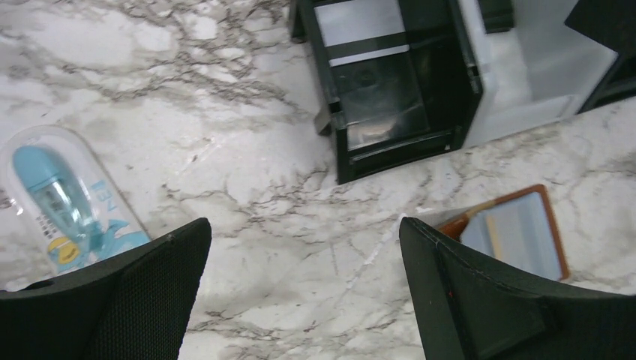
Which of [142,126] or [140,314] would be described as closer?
[140,314]

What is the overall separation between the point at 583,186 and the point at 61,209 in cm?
49.8

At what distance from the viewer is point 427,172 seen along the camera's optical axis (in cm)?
32.1

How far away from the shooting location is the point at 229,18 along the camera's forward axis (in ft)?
0.962

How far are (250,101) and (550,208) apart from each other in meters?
0.321

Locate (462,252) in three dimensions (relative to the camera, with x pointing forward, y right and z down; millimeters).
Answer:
(99, 43, 21)

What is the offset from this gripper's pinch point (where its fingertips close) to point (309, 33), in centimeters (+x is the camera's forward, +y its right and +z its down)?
(7.7, -0.1, -12.4)

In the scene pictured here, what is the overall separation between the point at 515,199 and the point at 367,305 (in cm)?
18.5

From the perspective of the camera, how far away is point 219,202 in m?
0.292

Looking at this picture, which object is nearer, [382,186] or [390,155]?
[390,155]

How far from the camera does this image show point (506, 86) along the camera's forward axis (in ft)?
1.090

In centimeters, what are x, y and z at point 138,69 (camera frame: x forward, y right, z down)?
(28.2, -16.0, -10.0)

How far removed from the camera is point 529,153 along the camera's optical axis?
0.337m

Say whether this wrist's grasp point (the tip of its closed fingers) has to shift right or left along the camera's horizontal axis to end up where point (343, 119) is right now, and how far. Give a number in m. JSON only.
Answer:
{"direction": "right", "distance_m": 0.023}

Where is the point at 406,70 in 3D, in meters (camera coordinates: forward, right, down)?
(0.315, 0.082, -0.110)

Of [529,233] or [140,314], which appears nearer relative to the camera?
[140,314]

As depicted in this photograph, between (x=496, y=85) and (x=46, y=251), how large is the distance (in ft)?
1.268

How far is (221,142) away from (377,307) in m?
0.214

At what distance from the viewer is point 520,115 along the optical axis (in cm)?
28.9

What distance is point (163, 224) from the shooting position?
0.285 meters

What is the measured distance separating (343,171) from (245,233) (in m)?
0.108

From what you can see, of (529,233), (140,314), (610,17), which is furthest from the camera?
(529,233)

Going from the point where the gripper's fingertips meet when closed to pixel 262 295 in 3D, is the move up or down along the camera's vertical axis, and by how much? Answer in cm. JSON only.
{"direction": "down", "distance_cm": 8.4}

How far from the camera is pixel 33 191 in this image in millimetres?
253

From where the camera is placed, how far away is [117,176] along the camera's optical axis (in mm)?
279

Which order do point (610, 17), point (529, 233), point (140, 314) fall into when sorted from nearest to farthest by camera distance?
point (140, 314) → point (610, 17) → point (529, 233)

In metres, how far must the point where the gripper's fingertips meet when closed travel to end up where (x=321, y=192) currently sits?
0.157
